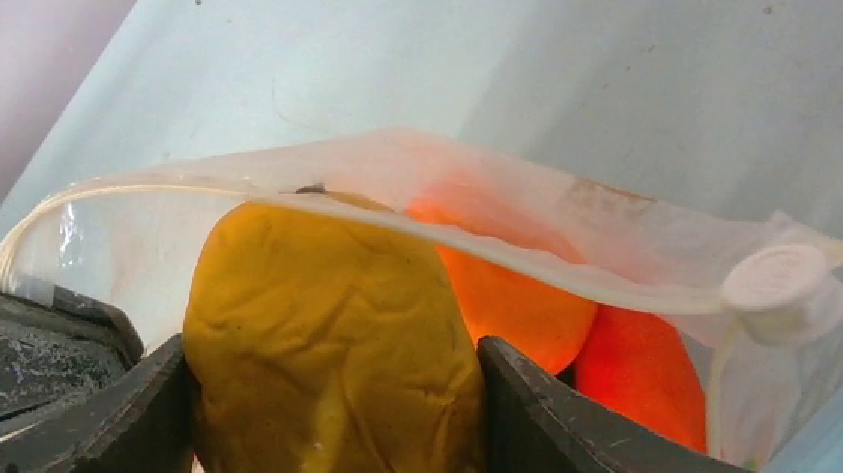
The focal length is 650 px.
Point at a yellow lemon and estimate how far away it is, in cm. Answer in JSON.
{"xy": [328, 343], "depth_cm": 11.6}
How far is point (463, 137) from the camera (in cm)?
39.3
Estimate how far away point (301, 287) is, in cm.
12.0
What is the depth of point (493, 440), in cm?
13.0
